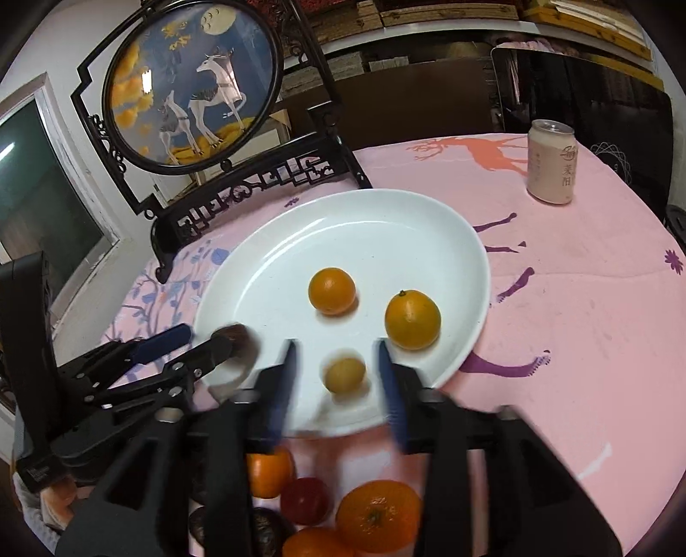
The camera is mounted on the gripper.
Where along the depth axis is the spot at (x=332, y=90), counting from the camera?
~0.314 metres
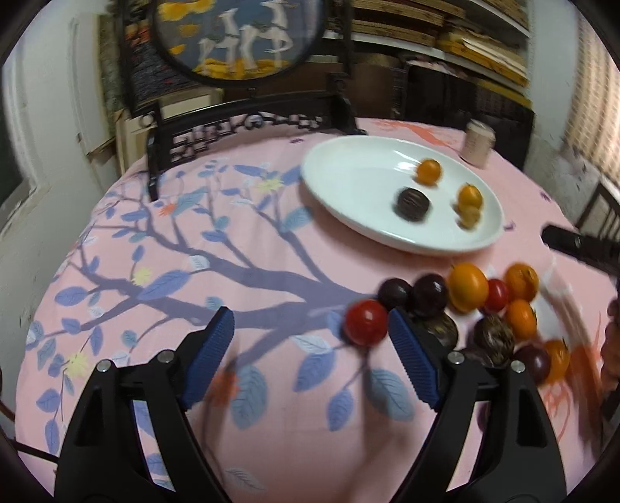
Where along the depth axis is the spot at (x=335, y=237), counting from the camera?
~0.224 metres
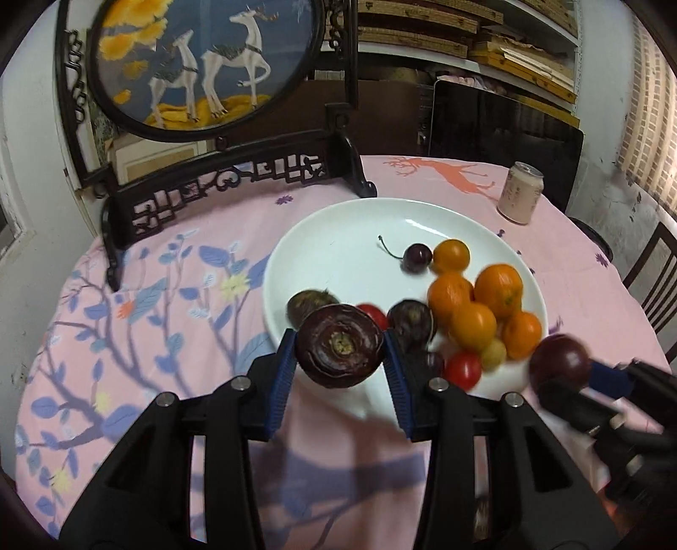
Where along the depth axis is the spot at (x=139, y=411), counting from the camera?
~0.140 metres
